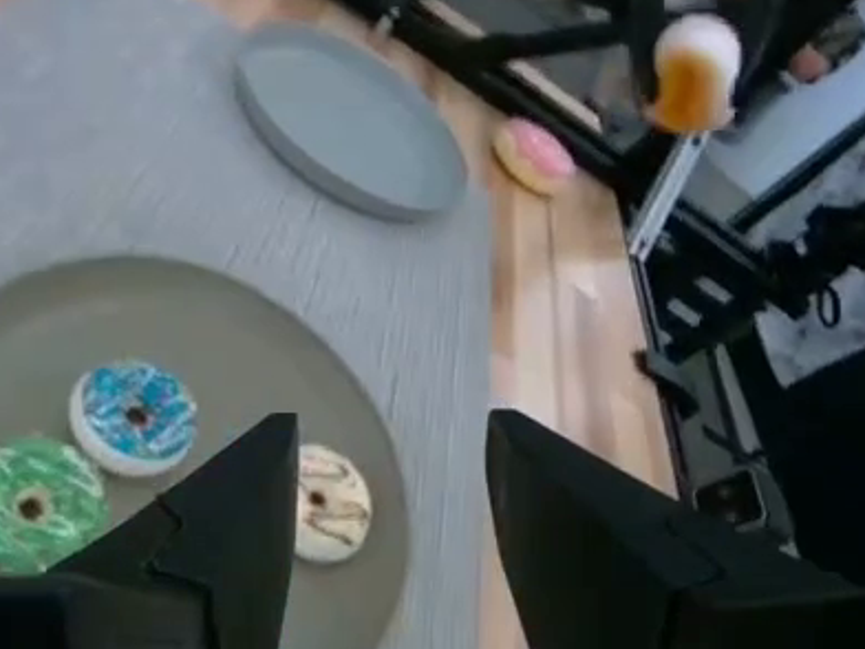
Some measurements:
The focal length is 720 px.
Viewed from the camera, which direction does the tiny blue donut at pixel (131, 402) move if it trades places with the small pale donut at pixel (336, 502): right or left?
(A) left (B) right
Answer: B
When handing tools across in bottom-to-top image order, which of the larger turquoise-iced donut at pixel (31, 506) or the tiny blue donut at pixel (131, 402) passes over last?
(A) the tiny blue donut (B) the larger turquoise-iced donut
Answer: A
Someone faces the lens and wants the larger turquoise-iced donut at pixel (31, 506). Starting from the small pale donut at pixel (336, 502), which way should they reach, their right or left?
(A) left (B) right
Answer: B
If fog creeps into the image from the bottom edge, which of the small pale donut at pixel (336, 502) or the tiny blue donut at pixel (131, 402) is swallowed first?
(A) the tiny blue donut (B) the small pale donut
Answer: B
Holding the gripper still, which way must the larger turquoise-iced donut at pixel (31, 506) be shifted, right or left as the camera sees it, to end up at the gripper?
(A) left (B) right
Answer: B
